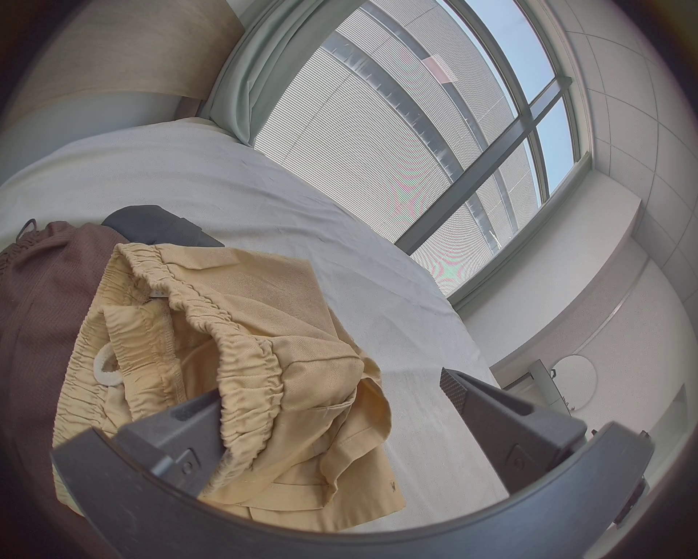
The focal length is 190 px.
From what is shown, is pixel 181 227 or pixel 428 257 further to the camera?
pixel 428 257

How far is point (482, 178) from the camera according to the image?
1.12 meters

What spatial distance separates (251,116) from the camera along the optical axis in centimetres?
64.6

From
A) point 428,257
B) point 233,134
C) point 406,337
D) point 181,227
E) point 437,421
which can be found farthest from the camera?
point 428,257

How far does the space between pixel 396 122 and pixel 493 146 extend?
0.89 m

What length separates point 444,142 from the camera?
1023 mm

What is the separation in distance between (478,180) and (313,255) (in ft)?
4.73

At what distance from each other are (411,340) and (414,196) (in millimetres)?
1157

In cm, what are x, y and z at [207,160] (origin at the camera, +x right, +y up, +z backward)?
(-37.9, 32.2, -37.8)

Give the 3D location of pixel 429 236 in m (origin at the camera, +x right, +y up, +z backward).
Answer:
(0.646, 0.348, -1.409)

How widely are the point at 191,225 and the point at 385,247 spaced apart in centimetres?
98.4

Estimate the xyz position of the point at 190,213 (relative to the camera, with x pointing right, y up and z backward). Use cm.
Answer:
(-25.5, 10.8, -23.8)

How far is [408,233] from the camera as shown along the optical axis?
4.885ft

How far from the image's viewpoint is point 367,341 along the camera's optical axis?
13.75 inches

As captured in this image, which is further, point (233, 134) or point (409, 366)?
point (233, 134)

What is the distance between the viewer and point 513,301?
1.57 m

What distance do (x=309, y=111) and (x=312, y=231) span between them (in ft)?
2.52

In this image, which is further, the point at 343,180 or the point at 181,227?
the point at 343,180

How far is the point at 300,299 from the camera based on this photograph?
0.20 m

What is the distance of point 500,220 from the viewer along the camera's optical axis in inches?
58.15

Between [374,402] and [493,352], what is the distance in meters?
2.14

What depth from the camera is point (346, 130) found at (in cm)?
86.6

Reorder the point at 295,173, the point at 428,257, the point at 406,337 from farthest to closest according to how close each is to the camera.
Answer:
1. the point at 428,257
2. the point at 295,173
3. the point at 406,337
